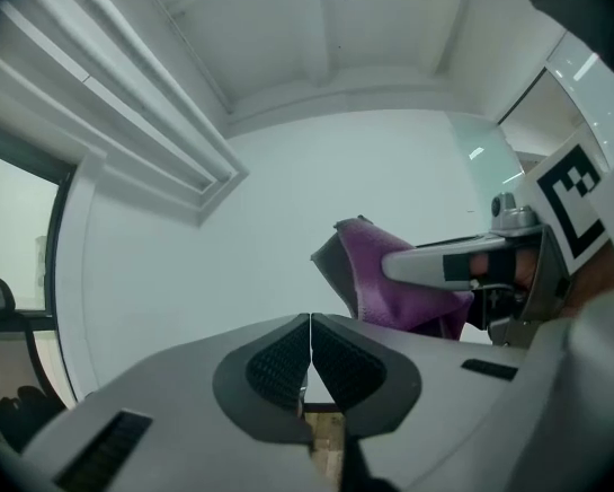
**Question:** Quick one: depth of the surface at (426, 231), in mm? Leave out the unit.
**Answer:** 1046

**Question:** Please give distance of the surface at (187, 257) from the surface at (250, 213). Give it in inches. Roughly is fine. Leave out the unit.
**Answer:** 25

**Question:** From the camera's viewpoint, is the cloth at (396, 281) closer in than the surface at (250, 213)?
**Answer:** Yes.

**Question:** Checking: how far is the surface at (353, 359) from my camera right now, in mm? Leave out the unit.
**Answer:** 71

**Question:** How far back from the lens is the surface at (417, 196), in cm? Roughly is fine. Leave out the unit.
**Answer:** 108

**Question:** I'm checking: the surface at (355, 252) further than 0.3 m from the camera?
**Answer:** No.

